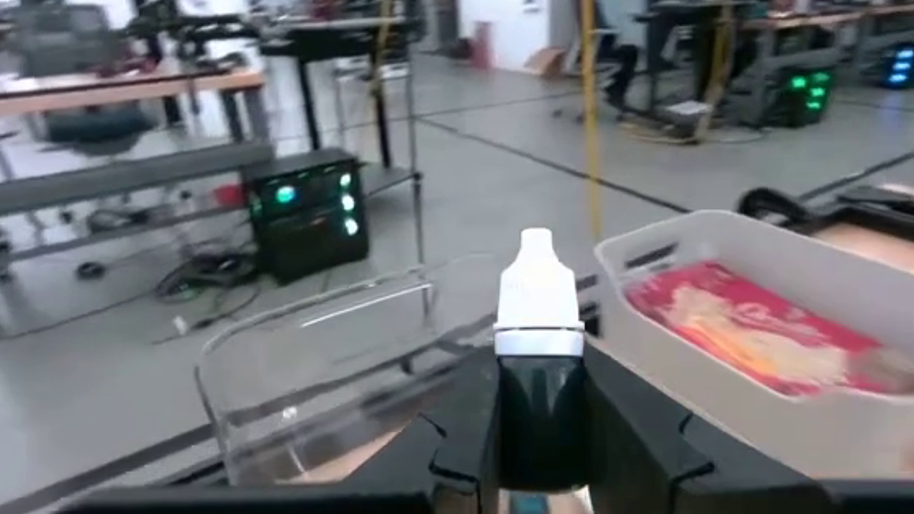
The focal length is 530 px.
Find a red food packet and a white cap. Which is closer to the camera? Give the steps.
Red food packet: at (805, 356), depth ≈ 30.5 cm
White cap: at (539, 324), depth ≈ 9.9 cm
Compare the depths: 9.9 < 30.5
Closer to the camera: white cap
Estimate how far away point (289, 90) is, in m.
3.101
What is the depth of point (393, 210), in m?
2.921
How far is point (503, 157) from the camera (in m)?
3.669
